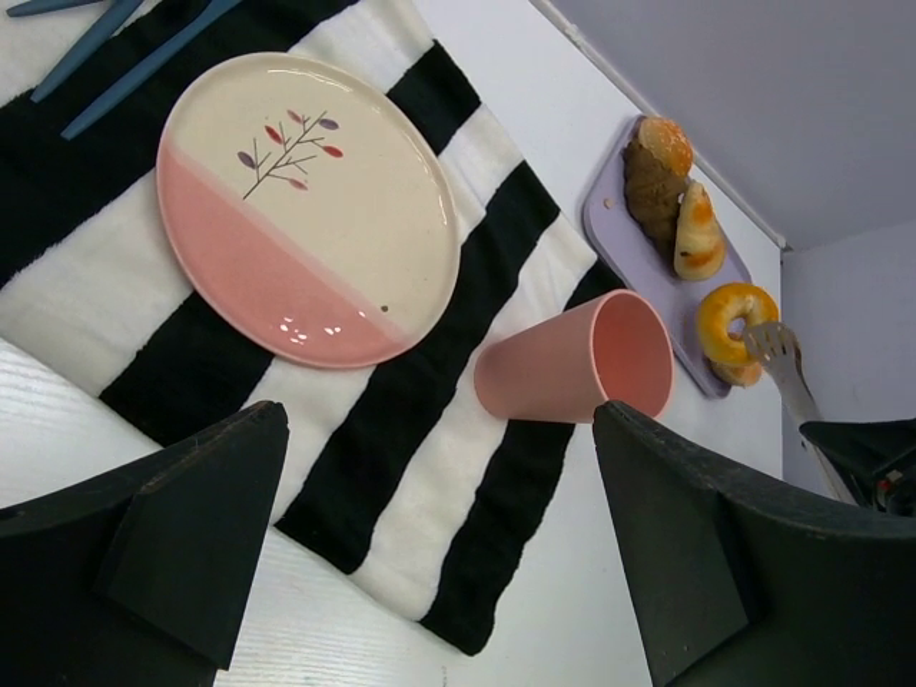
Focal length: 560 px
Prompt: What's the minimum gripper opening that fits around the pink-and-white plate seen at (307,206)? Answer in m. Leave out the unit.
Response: 0.206

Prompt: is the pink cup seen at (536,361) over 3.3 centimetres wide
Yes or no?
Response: Yes.

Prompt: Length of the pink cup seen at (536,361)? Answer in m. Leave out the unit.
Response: 0.140

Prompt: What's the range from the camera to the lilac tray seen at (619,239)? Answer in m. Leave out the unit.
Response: 0.589

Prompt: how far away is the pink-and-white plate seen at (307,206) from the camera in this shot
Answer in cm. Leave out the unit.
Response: 35.7

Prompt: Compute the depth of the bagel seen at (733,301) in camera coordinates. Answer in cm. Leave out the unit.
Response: 59.9

